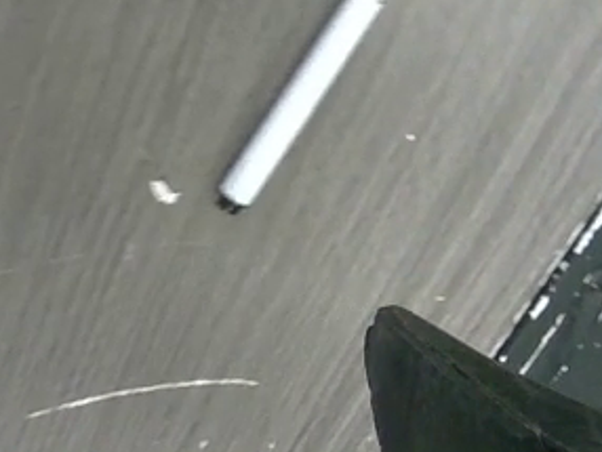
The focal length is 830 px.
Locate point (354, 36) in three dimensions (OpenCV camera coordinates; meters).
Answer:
(0.014, -0.050, 0.223)

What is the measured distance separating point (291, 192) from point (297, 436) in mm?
88

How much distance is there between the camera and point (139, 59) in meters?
0.226

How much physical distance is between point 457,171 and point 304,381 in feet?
0.274

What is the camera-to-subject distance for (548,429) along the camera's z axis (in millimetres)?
93

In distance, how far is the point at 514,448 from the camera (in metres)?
0.094

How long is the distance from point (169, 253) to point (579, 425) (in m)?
0.171

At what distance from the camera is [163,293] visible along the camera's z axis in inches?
10.10

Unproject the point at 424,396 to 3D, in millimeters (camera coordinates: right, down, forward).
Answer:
(18, 25, 126)

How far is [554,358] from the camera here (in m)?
0.272

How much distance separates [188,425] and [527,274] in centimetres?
11.8

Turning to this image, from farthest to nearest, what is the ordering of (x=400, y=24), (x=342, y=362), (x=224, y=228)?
(x=342, y=362), (x=224, y=228), (x=400, y=24)

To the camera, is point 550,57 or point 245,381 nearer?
point 550,57

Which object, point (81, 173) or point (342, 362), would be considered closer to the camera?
point (81, 173)

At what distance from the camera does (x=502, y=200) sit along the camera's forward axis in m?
0.250

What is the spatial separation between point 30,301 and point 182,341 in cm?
5.0

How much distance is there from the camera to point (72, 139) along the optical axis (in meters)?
0.234

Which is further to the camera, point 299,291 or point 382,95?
point 299,291

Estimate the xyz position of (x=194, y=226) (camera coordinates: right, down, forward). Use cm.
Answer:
(-3.2, 0.0, 24.8)

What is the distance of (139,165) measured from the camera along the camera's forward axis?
23.9 cm

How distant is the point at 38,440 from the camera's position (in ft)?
0.912

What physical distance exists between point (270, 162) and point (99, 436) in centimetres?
11.7

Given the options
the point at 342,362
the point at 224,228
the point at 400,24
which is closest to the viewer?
the point at 400,24
